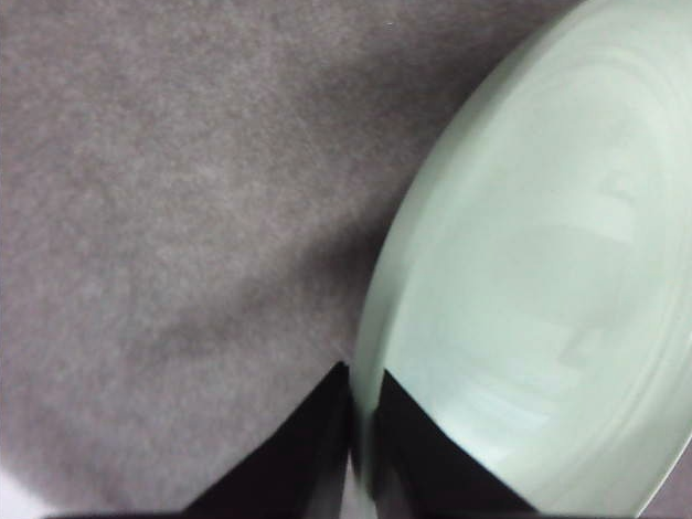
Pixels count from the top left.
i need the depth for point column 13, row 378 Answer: 6 inches
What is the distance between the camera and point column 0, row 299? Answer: 6 inches
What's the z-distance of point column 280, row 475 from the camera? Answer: 3 inches
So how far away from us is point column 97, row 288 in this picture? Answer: 6 inches
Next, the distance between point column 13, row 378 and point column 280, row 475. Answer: 5 inches
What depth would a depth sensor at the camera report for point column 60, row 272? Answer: 6 inches
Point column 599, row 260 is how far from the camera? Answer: 6 inches
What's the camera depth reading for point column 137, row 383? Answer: 7 inches
